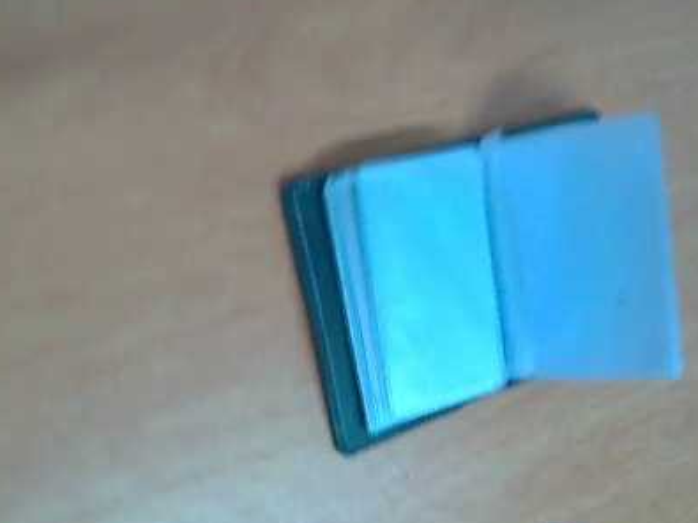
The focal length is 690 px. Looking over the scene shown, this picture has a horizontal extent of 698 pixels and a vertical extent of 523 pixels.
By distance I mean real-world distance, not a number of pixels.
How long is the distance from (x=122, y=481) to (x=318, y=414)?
0.244ft

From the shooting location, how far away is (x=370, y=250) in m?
0.249

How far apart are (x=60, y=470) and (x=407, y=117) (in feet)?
0.577

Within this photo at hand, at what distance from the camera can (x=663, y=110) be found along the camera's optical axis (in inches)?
13.57

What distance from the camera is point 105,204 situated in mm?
211

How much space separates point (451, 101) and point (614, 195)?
0.069 meters

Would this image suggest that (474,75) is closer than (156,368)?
No

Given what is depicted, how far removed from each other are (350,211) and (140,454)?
110 mm

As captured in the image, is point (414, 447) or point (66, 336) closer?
point (66, 336)

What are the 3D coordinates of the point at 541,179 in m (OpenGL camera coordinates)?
(0.072, 0.030, -0.276)

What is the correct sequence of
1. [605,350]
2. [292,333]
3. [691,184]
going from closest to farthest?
[292,333] < [605,350] < [691,184]

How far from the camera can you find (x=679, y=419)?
0.356 meters

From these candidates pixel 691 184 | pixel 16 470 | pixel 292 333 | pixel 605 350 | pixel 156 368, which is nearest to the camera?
pixel 16 470

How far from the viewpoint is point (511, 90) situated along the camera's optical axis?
0.296 meters

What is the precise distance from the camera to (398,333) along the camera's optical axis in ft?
0.844

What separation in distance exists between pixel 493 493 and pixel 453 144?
14.6cm

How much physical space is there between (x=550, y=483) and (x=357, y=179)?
0.168 meters

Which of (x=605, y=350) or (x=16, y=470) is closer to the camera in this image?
(x=16, y=470)

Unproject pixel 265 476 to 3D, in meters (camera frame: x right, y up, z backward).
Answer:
(-0.029, -0.077, -0.240)

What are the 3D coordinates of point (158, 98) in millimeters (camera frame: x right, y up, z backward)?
(-61, 52, -220)

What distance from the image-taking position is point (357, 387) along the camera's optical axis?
0.255 m

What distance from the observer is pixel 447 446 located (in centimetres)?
28.2

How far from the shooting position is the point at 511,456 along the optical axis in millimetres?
300
